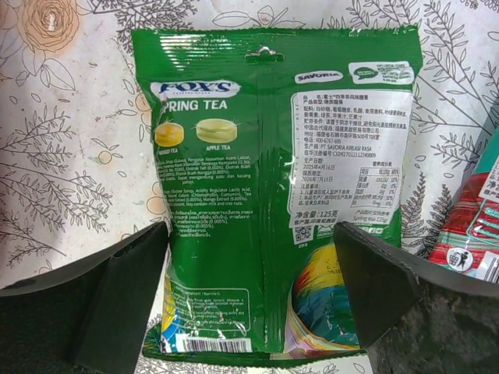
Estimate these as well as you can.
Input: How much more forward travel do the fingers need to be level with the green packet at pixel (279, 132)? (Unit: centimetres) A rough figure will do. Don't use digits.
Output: Two centimetres
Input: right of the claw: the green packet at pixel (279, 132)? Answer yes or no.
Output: Yes
